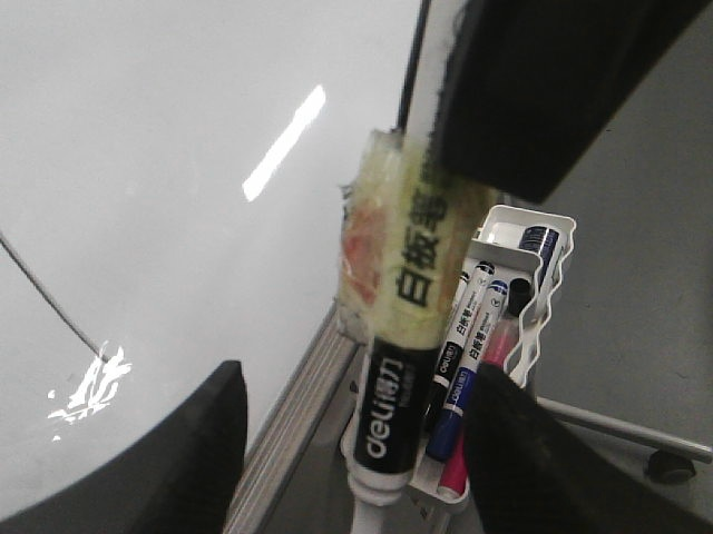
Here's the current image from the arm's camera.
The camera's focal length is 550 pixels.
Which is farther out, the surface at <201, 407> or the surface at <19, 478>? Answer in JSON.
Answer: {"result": "surface at <19, 478>"}
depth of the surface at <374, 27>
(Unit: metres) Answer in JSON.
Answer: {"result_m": 0.310}
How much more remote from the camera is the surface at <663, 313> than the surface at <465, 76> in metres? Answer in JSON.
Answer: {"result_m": 1.107}
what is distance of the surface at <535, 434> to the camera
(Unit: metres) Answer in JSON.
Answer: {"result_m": 0.086}
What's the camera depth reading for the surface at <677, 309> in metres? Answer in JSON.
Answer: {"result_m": 1.196}
